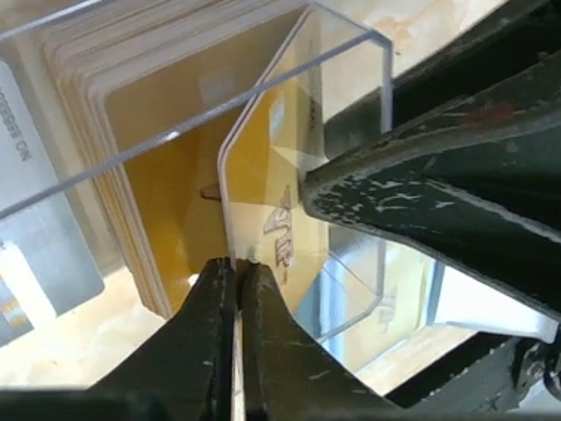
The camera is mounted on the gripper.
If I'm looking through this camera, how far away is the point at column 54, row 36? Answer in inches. Depth: 5.8 in.
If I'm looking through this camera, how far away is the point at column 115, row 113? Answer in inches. Depth: 5.2 in.
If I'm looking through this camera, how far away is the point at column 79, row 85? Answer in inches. Depth: 5.3 in.
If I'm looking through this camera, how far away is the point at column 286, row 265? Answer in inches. Depth: 6.5 in.
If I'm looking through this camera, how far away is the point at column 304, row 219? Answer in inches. Depth: 6.6 in.
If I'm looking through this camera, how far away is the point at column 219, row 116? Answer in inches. Depth: 5.5 in.
